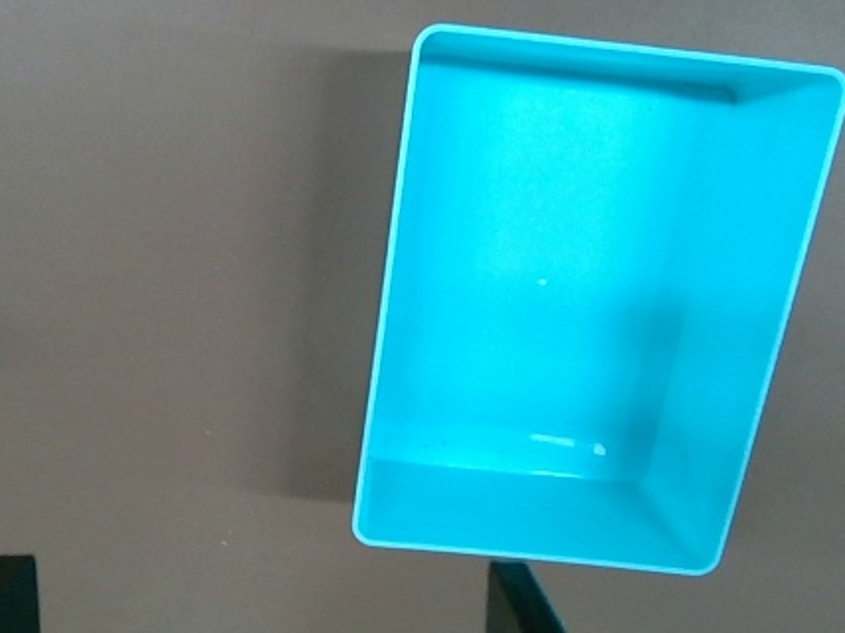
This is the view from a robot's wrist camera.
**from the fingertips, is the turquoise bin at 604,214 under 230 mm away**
Nope.

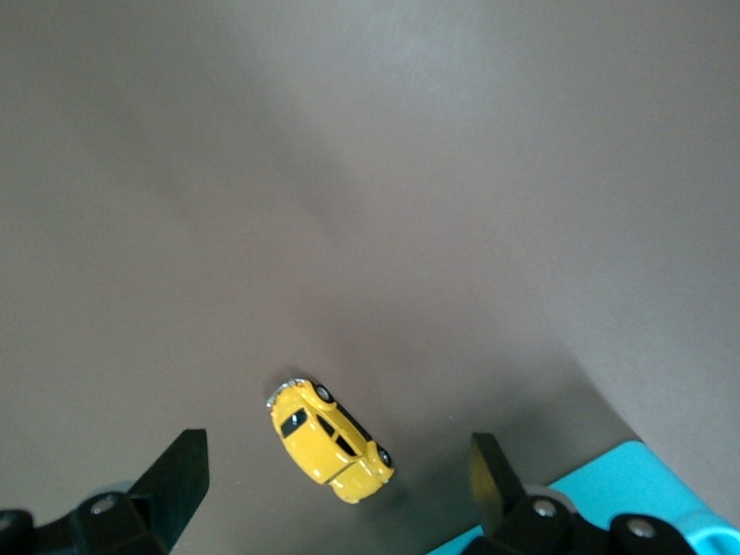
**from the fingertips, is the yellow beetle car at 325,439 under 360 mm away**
Yep.

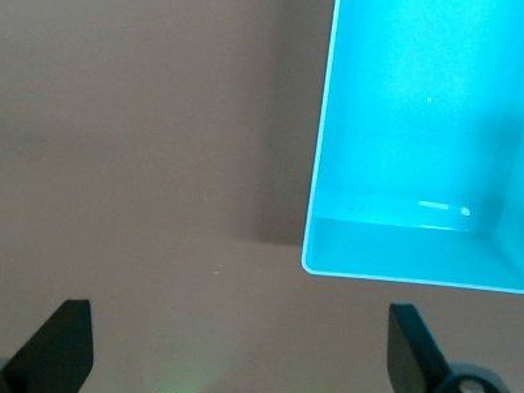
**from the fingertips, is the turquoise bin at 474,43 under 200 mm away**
Nope.

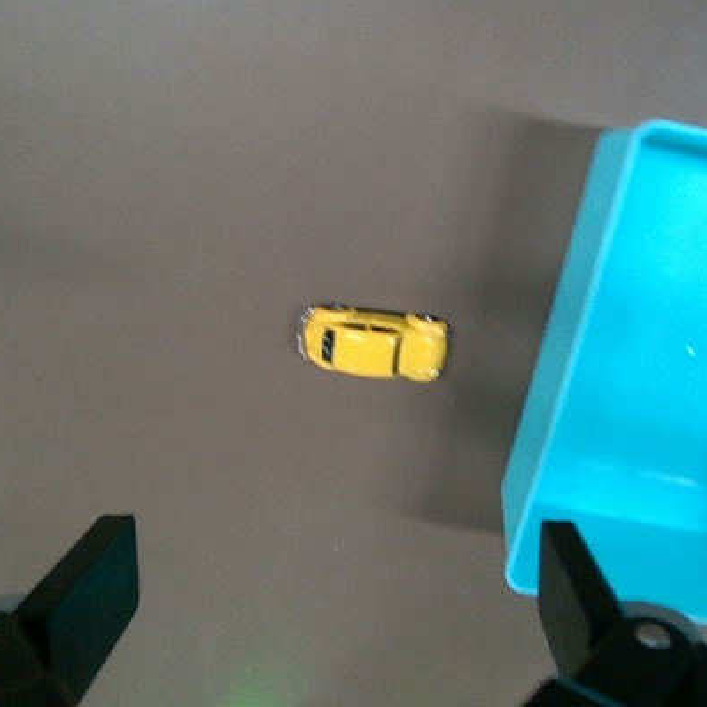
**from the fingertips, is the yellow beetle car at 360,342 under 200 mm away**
Nope.

